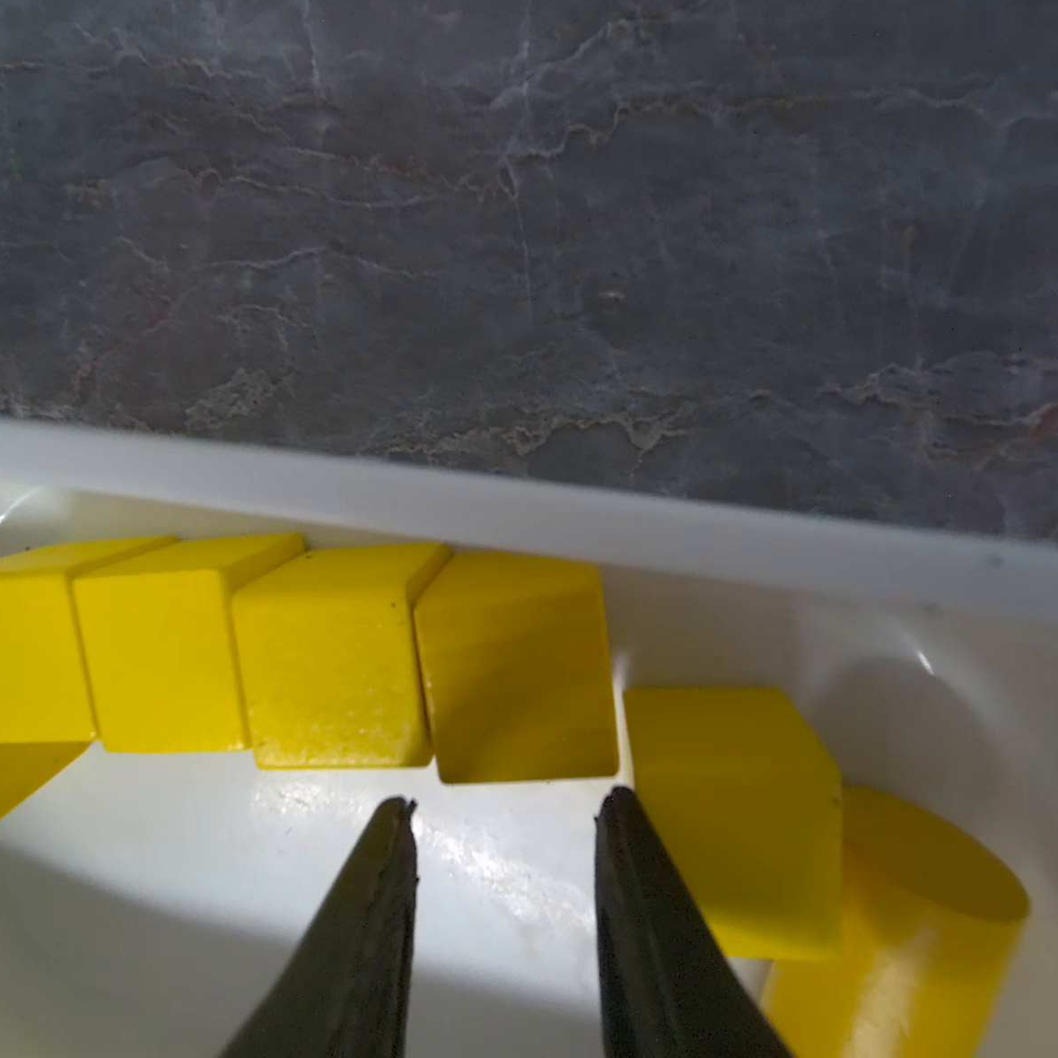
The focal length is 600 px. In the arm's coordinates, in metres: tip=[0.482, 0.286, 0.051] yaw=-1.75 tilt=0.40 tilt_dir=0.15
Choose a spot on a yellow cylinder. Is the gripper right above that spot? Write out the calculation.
Yellow cylinder: at (934, 903)
Going straight down, the gripper lands at: (523, 742)
Error right in the image ≈ 0.069 m
Error up in the image ≈ -0.009 m
Image right, in the arm's axes = (cos(yaw), sin(yaw)) = (cos(-1.75), sin(-1.75)) = (-0.178, -0.984)
Image up, in the arm's axes = (-sin(yaw), cos(yaw)) = (0.984, -0.178)
Move = error right × image right + error up × image up = 0.069 × (-0.178, -0.984) + (-0.009) × (0.984, -0.178) = (-0.021, -0.066) m
Target = tip + move = (0.482, 0.286) + (-0.021, -0.066) = (0.461, 0.220) m
Distance to move = √((-0.021)² + (-0.066)²) = 0.069 m
Lined up (within 0.02 m)? 0.069 ≥ 0.02, so no
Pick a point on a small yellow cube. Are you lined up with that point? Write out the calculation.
Small yellow cube: at (324, 615)
Going straight down, the gripper lands at: (523, 742)
Error right in the image ≈ -0.030 m
Error up in the image ≈ 0.032 m
Image right, in the arm's axes = (cos(yaw), sin(yaw)) = (cos(-1.75), sin(-1.75)) = (-0.178, -0.984)
Image up, in the arm's axes = (-sin(yaw), cos(yaw)) = (0.984, -0.178)
Move = error right × image right + error up × image up = -0.030 × (-0.178, -0.984) + 0.032 × (0.984, -0.178) = (0.037, 0.024) m
Target = tip + move = (0.482, 0.286) + (0.037, 0.024) = (0.519, 0.310) m
Distance to move = √(0.037² + 0.024²) = 0.044 m
Lined up (within 0.02 m)? 0.044 ≥ 0.02, so no
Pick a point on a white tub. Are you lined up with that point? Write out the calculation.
White tub: at (156, 895)
Going straight down, the gripper lands at: (523, 742)
Error right in the image ≈ -0.089 m
Error up in the image ≈ -0.045 m
Image right, in the arm's axes = (cos(yaw), sin(yaw)) = (cos(-1.75), sin(-1.75)) = (-0.178, -0.984)
Image up, in the arm's axes = (-sin(yaw), cos(yaw)) = (0.984, -0.178)
Move = error right × image right + error up × image up = -0.089 × (-0.178, -0.984) + (-0.045) × (0.984, -0.178) = (-0.028, 0.096) m
Target = tip + move = (0.482, 0.286) + (-0.028, 0.096) = (0.454, 0.382) m
Distance to move = √((-0.028)² + 0.096²) = 0.100 m
Lined up (within 0.02 m)? 0.100 ≥ 0.02, so no
